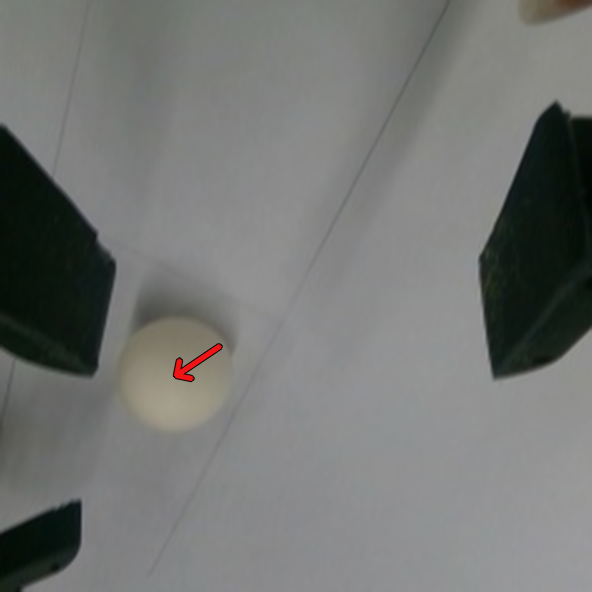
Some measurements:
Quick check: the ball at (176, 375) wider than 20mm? Yes
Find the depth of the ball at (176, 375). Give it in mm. Approximately 174mm
